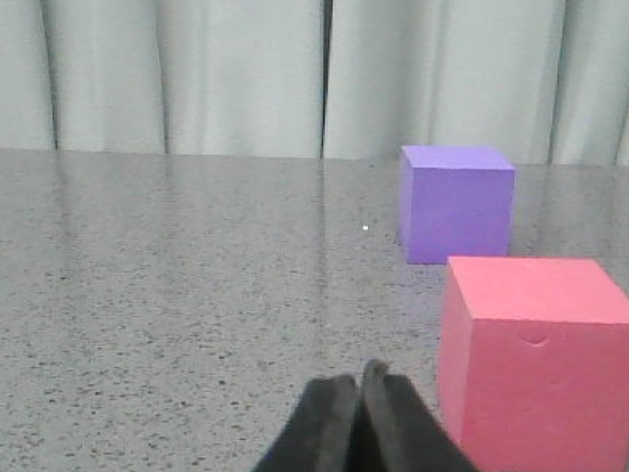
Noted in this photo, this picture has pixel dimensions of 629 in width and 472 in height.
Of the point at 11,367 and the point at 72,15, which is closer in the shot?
the point at 11,367

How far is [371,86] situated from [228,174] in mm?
156

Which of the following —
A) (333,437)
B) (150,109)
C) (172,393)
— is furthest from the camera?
(150,109)

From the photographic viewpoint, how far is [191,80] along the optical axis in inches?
28.00

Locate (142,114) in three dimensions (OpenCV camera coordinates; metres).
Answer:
(-0.154, -0.110, 0.716)

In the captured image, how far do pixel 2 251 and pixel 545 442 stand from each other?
0.343 metres

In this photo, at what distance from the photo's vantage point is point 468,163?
18.10 inches

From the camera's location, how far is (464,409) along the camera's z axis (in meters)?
0.267

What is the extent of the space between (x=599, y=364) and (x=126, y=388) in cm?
18.7

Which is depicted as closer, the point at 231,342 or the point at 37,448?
the point at 37,448

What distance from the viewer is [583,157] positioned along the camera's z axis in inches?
28.54

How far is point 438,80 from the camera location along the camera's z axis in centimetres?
71.1

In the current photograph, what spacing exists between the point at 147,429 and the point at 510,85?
512 millimetres

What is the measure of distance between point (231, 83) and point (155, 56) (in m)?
0.069

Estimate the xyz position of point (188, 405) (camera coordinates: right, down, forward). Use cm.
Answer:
(-5.0, 6.7, 31.3)

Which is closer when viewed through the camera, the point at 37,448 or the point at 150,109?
the point at 37,448

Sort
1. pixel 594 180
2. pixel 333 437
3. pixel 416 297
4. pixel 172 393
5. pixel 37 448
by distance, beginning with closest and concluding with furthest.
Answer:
pixel 333 437 → pixel 37 448 → pixel 172 393 → pixel 416 297 → pixel 594 180

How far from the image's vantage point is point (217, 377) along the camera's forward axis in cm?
33.5

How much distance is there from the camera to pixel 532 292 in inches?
10.75

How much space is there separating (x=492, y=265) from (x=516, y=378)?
0.173 feet

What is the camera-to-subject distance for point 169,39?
70.0 cm

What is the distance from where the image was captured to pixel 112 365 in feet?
1.127

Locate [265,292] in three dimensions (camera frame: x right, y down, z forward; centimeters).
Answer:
(-2.7, 3.1, 42.2)
